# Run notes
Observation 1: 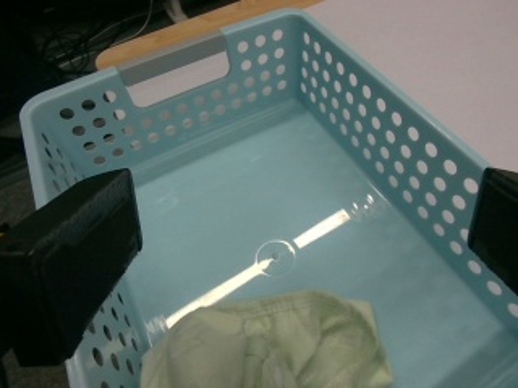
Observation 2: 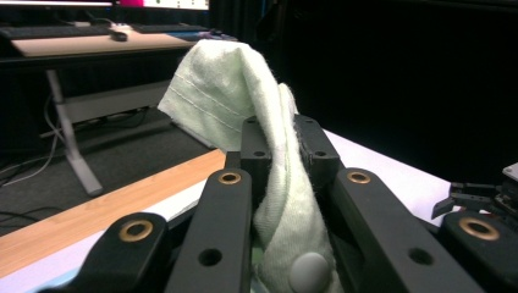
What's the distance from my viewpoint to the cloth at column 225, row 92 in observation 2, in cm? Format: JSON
{"answer_cm": 11.9}
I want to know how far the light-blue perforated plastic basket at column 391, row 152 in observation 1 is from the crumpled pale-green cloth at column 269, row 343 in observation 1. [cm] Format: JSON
{"answer_cm": 14.4}
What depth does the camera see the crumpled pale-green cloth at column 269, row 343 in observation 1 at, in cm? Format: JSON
{"answer_cm": 17.7}
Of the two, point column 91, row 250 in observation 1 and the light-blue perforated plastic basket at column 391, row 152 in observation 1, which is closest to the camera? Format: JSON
{"answer": "point column 91, row 250 in observation 1"}
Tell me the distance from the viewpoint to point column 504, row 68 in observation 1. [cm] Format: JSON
{"answer_cm": 33.9}
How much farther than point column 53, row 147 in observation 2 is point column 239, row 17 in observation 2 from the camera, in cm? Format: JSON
{"answer_cm": 80.6}
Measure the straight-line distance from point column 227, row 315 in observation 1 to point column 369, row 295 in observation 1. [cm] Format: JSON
{"answer_cm": 10.3}
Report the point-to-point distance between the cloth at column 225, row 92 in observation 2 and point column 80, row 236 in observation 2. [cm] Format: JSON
{"answer_cm": 41.2}
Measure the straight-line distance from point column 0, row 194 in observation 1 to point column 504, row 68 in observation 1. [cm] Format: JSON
{"answer_cm": 137.2}
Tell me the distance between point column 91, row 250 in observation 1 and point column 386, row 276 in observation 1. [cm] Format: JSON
{"answer_cm": 19.8}
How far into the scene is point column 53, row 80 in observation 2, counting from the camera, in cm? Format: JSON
{"answer_cm": 138.1}
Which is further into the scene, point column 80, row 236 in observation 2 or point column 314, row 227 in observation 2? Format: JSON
{"answer": "point column 80, row 236 in observation 2"}
